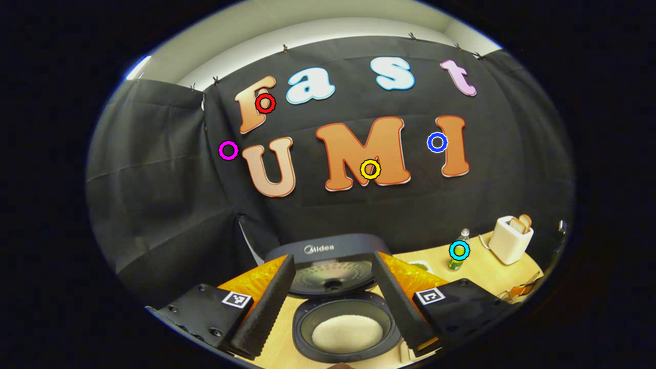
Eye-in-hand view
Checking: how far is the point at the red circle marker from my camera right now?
0.720 m.
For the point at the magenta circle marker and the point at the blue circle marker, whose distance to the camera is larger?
The point at the magenta circle marker.
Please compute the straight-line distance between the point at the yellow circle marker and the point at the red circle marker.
0.670 m.
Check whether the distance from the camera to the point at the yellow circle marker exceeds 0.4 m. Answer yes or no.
Yes.
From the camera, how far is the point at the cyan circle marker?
0.410 m.
